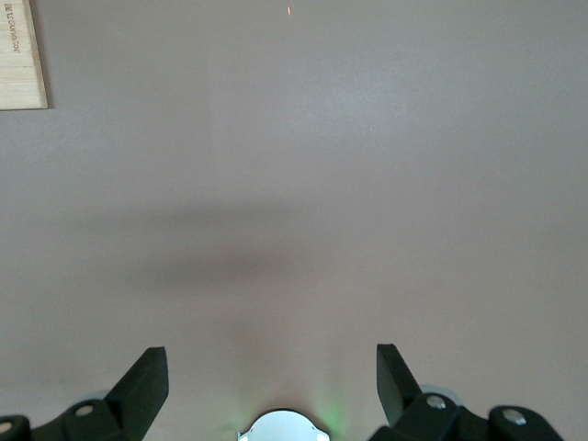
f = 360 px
Find the depth of the point at (368, 309). I need it in cm. A rough figure will do. -> 67 cm
How far away does the point at (568, 177) sit from the point where this was shot? I need it in cm. A rough figure will do. -> 61 cm
I want to know how far the point at (440, 187) is from the camera. I need it in cm. A rough figure will do. -> 62 cm
Based on this photo, what's the distance between the point at (568, 177) and the point at (440, 187)? I need it in cm. A rough figure will do. -> 22 cm
In three-dimensional space, how far apart are the point at (73, 80) and the point at (42, 310)? I need it in cm. A rough figure will do. -> 43 cm
Estimate the camera's range to the point at (479, 335). I need it in cm. A rough figure will do. -> 68 cm
Estimate how far from the lens the point at (42, 310) is. I need it in cm. A rough figure will do. -> 68 cm
Can you estimate how far the point at (368, 309) is from the point at (479, 335)? I need it in cm. A rough figure will do. -> 22 cm
